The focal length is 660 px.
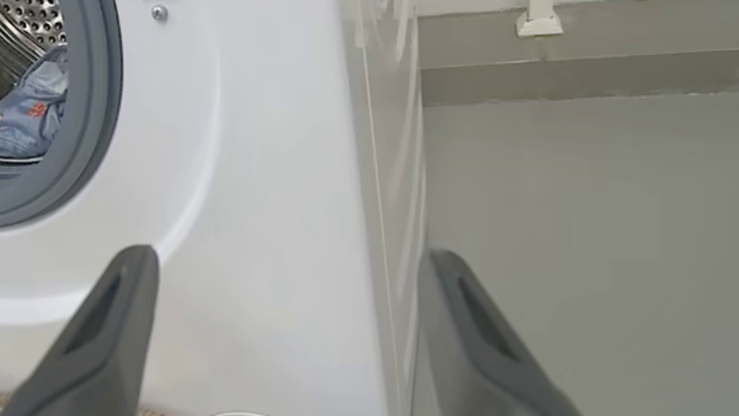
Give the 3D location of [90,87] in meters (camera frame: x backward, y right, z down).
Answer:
(-0.353, -0.158, -0.068)

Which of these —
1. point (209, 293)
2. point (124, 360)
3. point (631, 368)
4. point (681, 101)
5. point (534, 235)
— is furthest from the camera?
point (681, 101)

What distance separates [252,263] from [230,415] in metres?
0.149

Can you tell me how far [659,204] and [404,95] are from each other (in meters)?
0.442

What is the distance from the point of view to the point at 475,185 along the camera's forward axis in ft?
3.047

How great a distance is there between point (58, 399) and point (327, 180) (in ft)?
0.949

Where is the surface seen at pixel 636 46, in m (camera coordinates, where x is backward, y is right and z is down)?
(-1.069, 0.408, -0.250)

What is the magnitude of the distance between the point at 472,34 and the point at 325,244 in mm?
841

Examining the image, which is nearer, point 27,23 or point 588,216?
point 27,23

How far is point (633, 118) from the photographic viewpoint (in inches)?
40.95

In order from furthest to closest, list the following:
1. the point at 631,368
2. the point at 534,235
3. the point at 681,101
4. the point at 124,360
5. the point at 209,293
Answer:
the point at 681,101 > the point at 534,235 > the point at 631,368 > the point at 209,293 > the point at 124,360

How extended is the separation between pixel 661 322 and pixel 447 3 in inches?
25.85

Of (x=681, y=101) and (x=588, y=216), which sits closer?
(x=588, y=216)

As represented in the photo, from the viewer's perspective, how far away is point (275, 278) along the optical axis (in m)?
0.401

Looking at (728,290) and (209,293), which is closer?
(209,293)

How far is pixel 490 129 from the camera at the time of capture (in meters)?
1.052

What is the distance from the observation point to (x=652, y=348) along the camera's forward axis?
67.3 cm

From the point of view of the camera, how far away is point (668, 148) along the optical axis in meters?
0.960

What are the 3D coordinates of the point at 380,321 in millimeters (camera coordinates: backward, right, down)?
(-419, 6, 70)

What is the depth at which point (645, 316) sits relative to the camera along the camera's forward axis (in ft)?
2.315

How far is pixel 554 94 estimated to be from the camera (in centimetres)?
110.2

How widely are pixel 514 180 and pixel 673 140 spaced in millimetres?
236

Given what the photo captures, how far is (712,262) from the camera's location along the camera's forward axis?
764 mm
